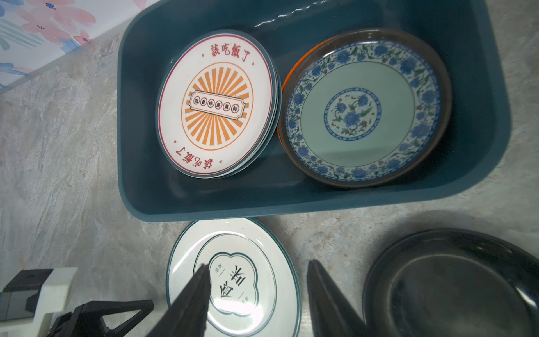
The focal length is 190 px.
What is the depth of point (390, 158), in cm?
18.5
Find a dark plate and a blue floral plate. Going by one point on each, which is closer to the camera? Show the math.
Dark plate: at (452, 282), depth: about 17.5 cm
Blue floral plate: at (363, 121), depth: about 20.2 cm
Depths: 17.5 < 20.2
Closer to the camera: dark plate
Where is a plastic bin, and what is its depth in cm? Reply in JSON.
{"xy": [270, 188], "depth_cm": 23.7}
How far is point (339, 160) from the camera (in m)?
0.206
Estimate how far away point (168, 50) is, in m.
0.285
